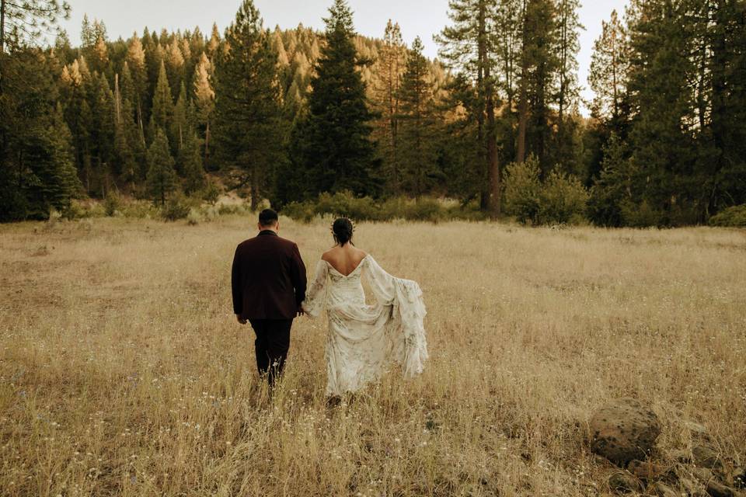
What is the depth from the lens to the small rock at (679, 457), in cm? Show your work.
Edges: (668, 457), (691, 456)
Actual span across the line of sight ≈ 21.2 cm
Apparent span = √((691 − 668)² + (457 − 456)²) = 23 px
Focal length ≈ 430 px
Depth = focal length × actual span / apparent span = 430 × 21.2 / 23 = 396.3 cm
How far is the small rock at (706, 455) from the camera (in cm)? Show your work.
Edges: (692, 457), (719, 457)
Actual span across the line of sight ≈ 24.2 cm
Apparent span = 719 − 692 = 27 px
Depth = focal length × actual span / apparent span = 430 × 24.2 / 27 = 385.4 cm
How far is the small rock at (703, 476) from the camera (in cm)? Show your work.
Edges: (693, 475), (714, 475)
Actual span across the line of sight ≈ 17.7 cm
Apparent span = 714 − 693 = 21 px
Depth = focal length × actual span / apparent span = 430 × 17.7 / 21 = 362.4 cm
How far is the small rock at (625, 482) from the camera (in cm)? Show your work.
Edges: (607, 483), (642, 483)
Actual span across the line of sight ≈ 29.2 cm
Apparent span = 642 − 607 = 35 px
Depth = focal length × actual span / apparent span = 430 × 29.2 / 35 = 358.7 cm
